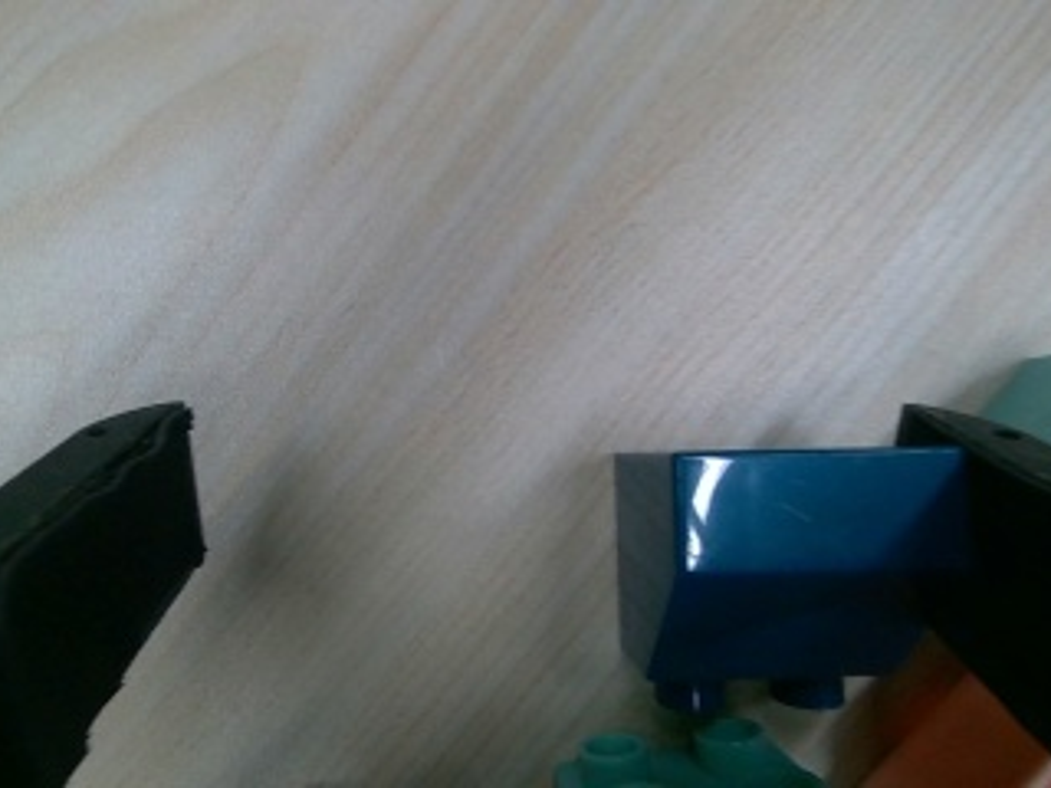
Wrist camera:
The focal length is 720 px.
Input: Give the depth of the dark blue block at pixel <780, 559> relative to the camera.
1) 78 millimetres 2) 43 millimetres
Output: 1
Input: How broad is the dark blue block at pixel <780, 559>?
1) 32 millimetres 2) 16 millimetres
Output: 1
